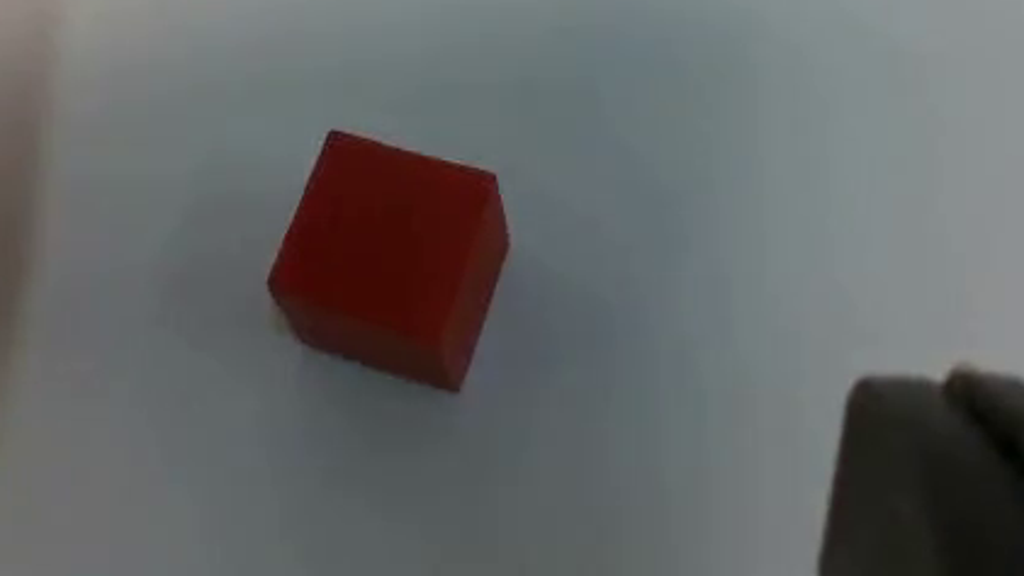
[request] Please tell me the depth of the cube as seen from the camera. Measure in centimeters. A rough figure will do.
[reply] 39 cm.
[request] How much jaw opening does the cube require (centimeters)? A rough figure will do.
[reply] 6 cm.
